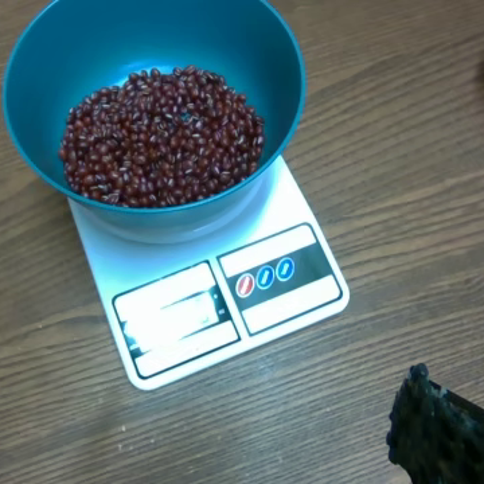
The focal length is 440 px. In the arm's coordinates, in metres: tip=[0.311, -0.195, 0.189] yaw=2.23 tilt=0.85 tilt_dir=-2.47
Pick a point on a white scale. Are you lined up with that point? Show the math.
White scale: at (209, 295)
Spot straight below the gripper: (195, 413)
Gap right in the picture ≈ 0.007 m
Gap up in the picture ≈ 0.071 m
Picture right, in the arm's axes = (cos(yaw), sin(yaw)) = (cos(2.23), sin(2.23)) = (-0.612, 0.790)
Picture up, in the arm's axes = (-sin(yaw), cos(yaw)) = (-0.790, -0.612)
Move = gap right × picture right + gap up × picture up = 0.007 × (-0.612, 0.790) + 0.071 × (-0.790, -0.612) = (-0.060, -0.038) m
New position = tip + move = (0.311, -0.195) + (-0.060, -0.038) = (0.251, -0.233) m
Distance to move = √((-0.060)² + (-0.038)²) = 0.071 m
Lined up (within 0.02 m)? 0.071 ≥ 0.02, so no
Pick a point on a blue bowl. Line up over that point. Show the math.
Blue bowl: at (92, 41)
Spot straight below the gripper: (195, 413)
Gap right in the picture ≈ -0.072 m
Gap up in the picture ≈ 0.229 m
Picture right, in the arm's axes = (cos(yaw), sin(yaw)) = (cos(2.23), sin(2.23)) = (-0.612, 0.790)
Picture up, in the arm's axes = (-sin(yaw), cos(yaw)) = (-0.790, -0.612)
Move = gap right × picture right + gap up × picture up = -0.072 × (-0.612, 0.790) + 0.229 × (-0.790, -0.612) = (-0.137, -0.197) m
New position = tip + move = (0.311, -0.195) + (-0.137, -0.197) = (0.174, -0.392) m
Distance to move = √((-0.137)² + (-0.197)²) = 0.240 m
Already lined up (within 0.02 m)? 0.240 ≥ 0.02, so no
